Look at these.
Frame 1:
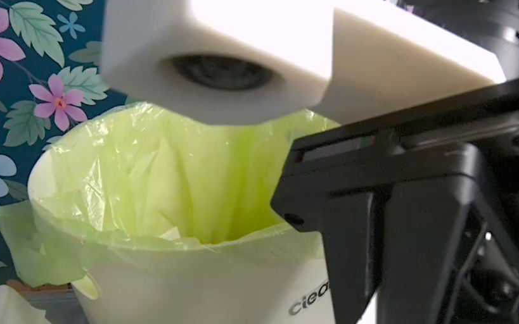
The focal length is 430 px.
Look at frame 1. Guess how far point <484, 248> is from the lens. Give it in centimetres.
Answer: 10.1 cm.
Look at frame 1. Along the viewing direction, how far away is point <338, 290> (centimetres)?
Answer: 11.5 cm.
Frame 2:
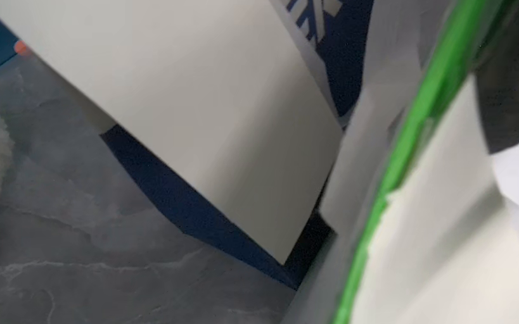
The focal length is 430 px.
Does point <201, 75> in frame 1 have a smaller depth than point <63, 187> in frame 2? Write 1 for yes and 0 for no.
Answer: 1
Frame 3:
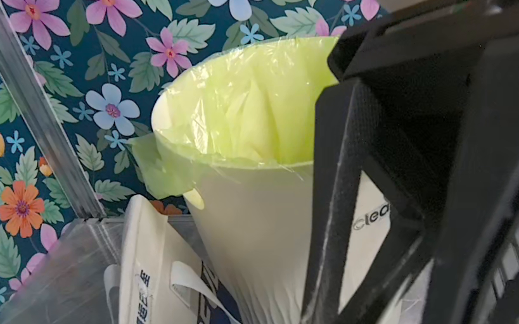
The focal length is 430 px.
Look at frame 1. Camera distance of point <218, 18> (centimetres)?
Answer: 6.8 cm.
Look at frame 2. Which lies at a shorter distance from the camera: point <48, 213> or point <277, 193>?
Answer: Point <277, 193>.
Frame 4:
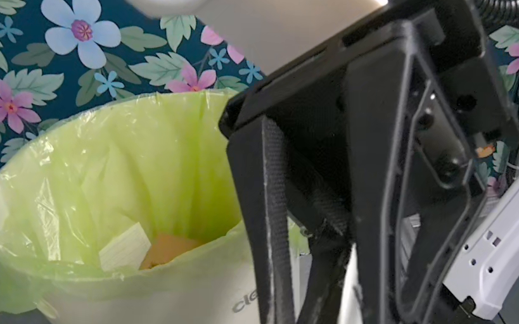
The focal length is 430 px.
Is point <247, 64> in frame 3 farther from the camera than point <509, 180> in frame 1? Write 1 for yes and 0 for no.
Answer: 1
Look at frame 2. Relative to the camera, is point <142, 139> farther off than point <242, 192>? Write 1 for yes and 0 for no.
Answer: 0
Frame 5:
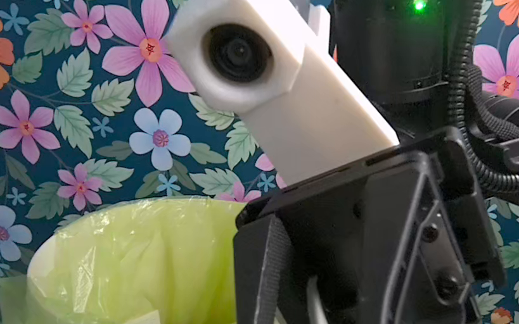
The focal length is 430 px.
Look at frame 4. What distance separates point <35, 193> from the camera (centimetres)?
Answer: 42.0 cm.
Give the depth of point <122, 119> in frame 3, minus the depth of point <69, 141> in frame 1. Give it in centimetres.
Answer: 38.6 cm.
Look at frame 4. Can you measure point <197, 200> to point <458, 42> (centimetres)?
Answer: 43.4 cm.
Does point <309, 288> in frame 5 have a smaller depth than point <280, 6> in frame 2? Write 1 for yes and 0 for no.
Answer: 1
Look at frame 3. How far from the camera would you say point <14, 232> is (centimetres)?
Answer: 74.1 cm.
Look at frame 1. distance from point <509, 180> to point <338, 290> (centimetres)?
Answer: 5.5 cm.
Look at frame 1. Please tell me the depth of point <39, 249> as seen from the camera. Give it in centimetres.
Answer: 30.8 cm.
